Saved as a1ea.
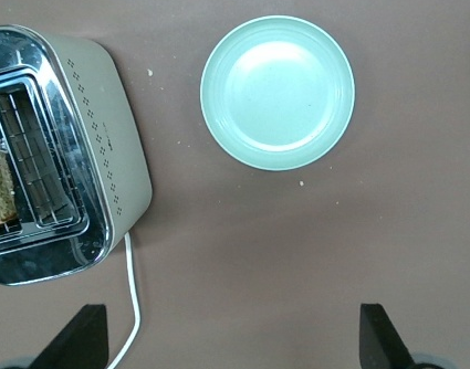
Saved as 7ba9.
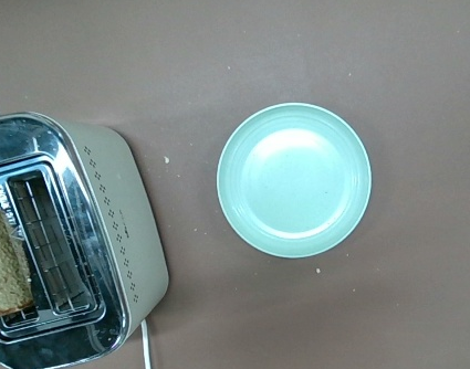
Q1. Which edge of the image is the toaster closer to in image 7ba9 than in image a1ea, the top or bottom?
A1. bottom

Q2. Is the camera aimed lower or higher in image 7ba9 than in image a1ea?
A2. higher

